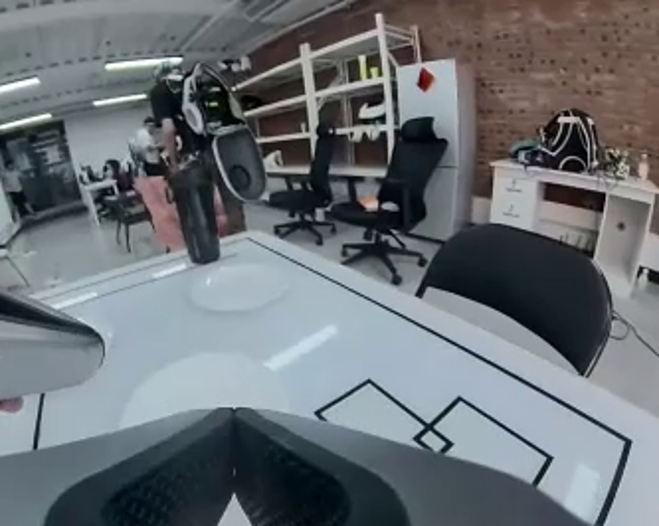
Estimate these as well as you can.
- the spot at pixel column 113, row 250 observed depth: 294.9 centimeters
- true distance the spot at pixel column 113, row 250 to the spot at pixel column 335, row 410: 372.2 centimeters
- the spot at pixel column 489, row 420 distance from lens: 24.0 centimeters
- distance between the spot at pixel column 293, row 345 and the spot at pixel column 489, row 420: 20.6 centimeters
